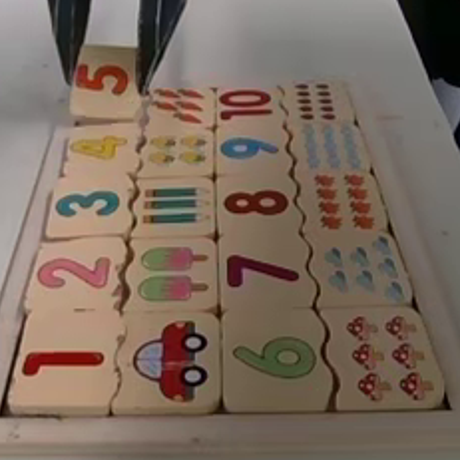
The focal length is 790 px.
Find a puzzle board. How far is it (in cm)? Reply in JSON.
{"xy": [224, 287], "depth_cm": 24.0}
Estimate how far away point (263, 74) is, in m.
0.363
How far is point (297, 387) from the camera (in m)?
0.208
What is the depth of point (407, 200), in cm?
27.9
